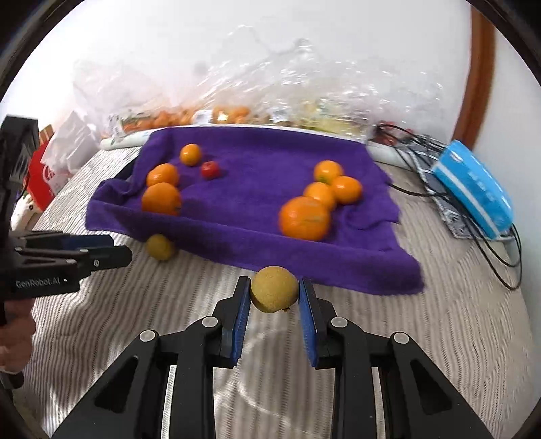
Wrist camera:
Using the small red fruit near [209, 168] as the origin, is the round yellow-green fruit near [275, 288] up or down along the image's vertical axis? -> Down.
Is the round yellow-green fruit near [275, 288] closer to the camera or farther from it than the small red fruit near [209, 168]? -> Closer.
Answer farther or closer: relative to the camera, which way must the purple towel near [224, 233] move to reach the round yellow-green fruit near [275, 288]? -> Closer.
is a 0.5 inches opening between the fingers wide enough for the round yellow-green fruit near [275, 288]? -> Nope.
